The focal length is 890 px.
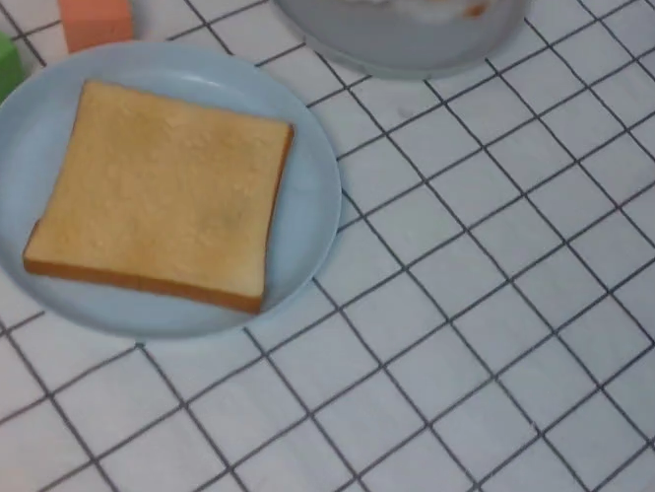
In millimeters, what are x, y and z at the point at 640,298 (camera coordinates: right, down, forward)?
(186, 31, 518)

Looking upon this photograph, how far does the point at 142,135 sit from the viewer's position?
1.617 feet

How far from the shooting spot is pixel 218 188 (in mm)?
485

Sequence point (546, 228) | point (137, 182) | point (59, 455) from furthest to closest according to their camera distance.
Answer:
1. point (546, 228)
2. point (137, 182)
3. point (59, 455)

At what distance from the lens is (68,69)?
20.01 inches

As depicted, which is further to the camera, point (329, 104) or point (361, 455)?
point (329, 104)

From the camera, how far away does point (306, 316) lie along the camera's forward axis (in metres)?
0.48

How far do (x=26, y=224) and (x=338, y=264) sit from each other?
165mm

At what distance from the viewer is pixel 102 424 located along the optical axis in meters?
0.44

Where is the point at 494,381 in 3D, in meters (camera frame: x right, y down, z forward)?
(0.091, 0.074, 0.480)

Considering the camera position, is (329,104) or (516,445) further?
(329,104)

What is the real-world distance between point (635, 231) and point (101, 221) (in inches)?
12.40

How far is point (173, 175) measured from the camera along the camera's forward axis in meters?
0.48

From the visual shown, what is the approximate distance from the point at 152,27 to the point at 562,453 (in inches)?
13.70

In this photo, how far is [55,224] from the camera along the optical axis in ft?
1.51

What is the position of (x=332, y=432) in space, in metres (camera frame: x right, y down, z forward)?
(0.003, 0.095, 0.453)

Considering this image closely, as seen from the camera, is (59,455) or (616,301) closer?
(59,455)

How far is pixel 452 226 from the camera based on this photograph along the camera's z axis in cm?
52.2

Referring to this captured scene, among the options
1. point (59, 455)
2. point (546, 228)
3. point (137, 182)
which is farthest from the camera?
point (546, 228)

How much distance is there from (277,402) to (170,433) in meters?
0.05

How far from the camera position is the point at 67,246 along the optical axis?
17.97 inches

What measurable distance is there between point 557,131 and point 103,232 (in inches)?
11.42

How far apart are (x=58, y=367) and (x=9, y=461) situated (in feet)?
0.16
